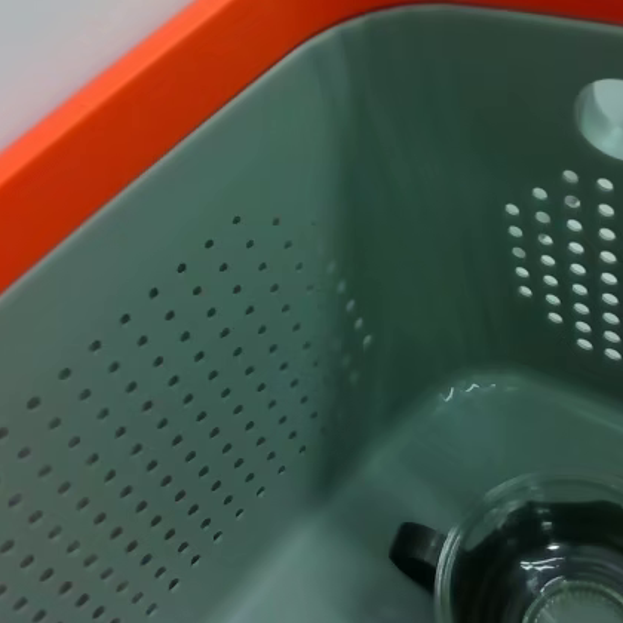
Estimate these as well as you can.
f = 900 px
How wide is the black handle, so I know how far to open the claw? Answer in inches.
0.7 inches
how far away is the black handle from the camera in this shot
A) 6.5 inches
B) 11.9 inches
B
